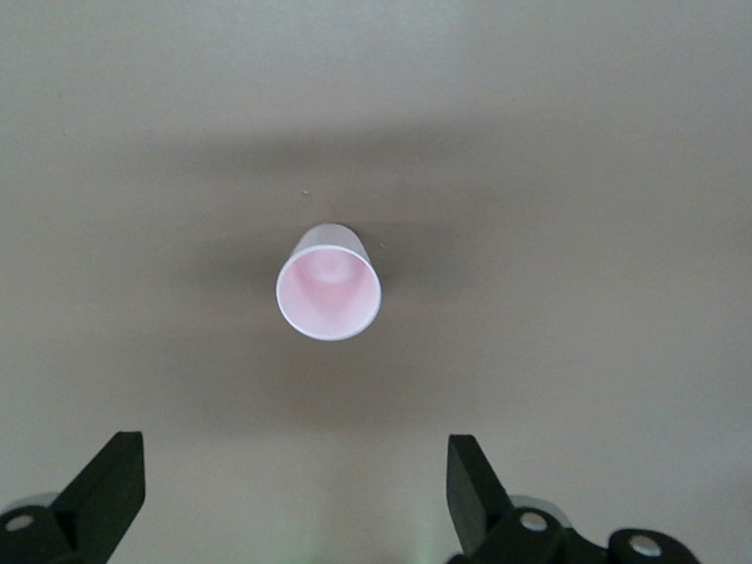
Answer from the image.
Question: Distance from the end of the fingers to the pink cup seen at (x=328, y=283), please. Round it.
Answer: 28 centimetres

